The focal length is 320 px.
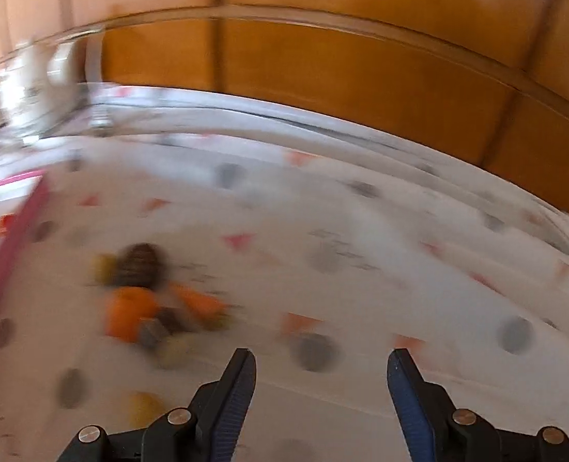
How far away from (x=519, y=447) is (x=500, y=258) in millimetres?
262

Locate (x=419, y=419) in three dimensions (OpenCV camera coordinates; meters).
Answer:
(0.036, 0.050, 0.068)

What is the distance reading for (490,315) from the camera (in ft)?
0.673

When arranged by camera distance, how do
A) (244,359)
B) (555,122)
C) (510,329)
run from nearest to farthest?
(244,359) < (510,329) < (555,122)

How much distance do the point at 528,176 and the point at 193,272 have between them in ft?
1.365

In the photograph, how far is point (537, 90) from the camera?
257 millimetres

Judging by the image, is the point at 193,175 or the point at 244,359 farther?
the point at 193,175

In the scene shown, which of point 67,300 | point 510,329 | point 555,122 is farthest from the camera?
point 555,122

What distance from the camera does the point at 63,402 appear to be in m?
0.164

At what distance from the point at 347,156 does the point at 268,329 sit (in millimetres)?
221

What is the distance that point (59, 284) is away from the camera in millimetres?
234

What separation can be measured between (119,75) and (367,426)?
0.629 meters

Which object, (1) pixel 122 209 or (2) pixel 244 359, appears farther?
(1) pixel 122 209

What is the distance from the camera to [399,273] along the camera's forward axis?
0.258 m

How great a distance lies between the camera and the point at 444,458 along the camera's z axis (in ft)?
0.173

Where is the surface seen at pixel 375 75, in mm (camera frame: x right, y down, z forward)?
(104, -193, 343)

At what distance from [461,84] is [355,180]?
183mm

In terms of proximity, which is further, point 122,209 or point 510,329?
point 122,209

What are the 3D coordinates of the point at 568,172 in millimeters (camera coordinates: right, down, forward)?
(365, -94, 288)

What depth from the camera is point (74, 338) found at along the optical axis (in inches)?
7.94

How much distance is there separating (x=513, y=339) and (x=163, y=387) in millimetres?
265

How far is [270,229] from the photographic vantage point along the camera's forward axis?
11.48 inches

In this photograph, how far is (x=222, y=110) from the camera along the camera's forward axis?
1.351ft
